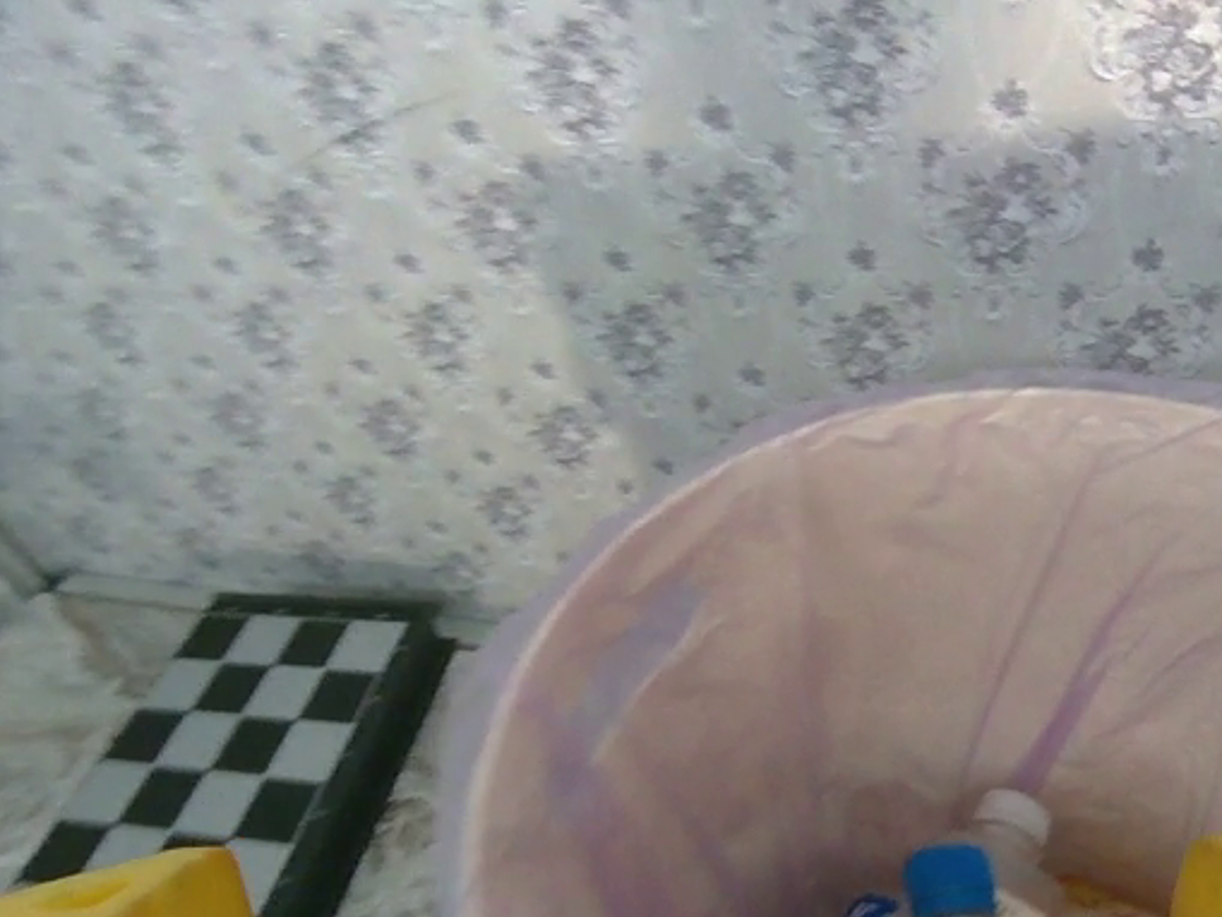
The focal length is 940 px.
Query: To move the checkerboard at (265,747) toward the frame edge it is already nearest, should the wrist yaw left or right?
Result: Right.
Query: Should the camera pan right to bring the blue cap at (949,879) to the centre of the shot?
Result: Yes.
